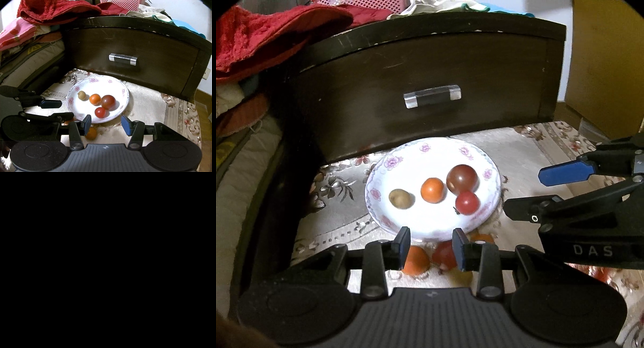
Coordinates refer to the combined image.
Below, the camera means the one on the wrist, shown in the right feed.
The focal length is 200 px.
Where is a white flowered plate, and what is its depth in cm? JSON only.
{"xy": [402, 161], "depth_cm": 31.7}
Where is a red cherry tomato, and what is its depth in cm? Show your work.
Position in the image: (466, 202)
Endpoints: (458, 212), (476, 195)
Span in the image = sqrt((476 - 458)**2 + (212 - 195)**2) = 25 px
Real span ~ 2.9 cm
Depth = focal length * real span / span in the image = 200 * 2.9 / 25 = 23.2 cm
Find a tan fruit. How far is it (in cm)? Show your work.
Position in the image: (399, 198)
Endpoints: (389, 193), (412, 205)
Span in the image = sqrt((412 - 389)**2 + (205 - 193)**2) = 26 px
Real span ~ 3.5 cm
Depth = focal length * real span / span in the image = 200 * 3.5 / 26 = 26.9 cm
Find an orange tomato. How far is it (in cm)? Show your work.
Position in the image: (432, 190)
Endpoints: (420, 190), (446, 190)
Span in the image = 446 - 420 = 26 px
Real span ~ 3.3 cm
Depth = focal length * real span / span in the image = 200 * 3.3 / 26 = 25.4 cm
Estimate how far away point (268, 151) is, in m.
0.25
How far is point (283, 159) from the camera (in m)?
0.30
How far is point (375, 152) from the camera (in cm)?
36.7
